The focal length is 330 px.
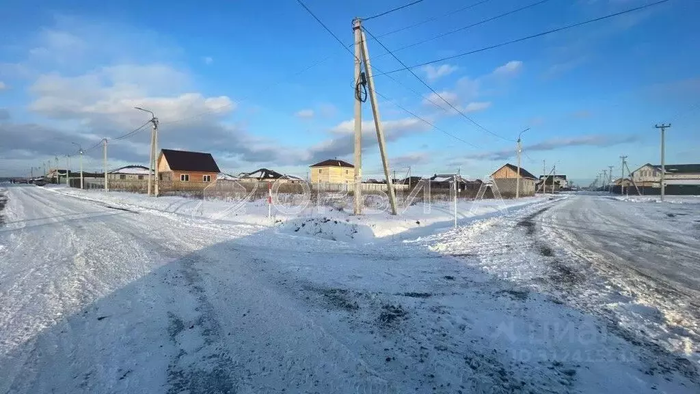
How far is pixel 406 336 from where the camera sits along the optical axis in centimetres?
368

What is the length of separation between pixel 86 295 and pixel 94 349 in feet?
6.64

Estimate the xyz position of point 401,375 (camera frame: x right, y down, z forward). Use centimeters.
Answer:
(46, 160, 295)

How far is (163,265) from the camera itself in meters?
6.62

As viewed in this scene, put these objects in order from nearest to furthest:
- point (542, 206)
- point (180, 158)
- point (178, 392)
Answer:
point (178, 392)
point (542, 206)
point (180, 158)

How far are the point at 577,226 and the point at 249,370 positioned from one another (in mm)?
15791

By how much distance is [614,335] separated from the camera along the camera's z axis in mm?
3730

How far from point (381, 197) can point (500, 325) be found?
21.7m

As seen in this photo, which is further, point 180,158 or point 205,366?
point 180,158

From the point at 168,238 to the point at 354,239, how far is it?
18.1 feet

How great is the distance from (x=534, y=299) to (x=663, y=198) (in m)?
51.1

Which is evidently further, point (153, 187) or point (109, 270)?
point (153, 187)

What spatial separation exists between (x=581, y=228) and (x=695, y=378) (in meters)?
12.9

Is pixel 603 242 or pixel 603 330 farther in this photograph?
pixel 603 242

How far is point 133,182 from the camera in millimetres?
46656

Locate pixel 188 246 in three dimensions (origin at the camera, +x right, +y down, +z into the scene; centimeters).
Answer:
(-418, 128, 852)

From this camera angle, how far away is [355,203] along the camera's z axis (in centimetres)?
1437

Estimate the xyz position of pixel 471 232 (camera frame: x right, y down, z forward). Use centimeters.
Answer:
(433, 126, 1176)

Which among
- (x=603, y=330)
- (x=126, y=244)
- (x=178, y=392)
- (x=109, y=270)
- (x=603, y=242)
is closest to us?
(x=178, y=392)

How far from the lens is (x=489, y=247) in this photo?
890 cm

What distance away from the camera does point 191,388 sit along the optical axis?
273 centimetres

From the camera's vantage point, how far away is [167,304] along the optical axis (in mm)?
4543

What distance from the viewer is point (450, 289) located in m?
5.37
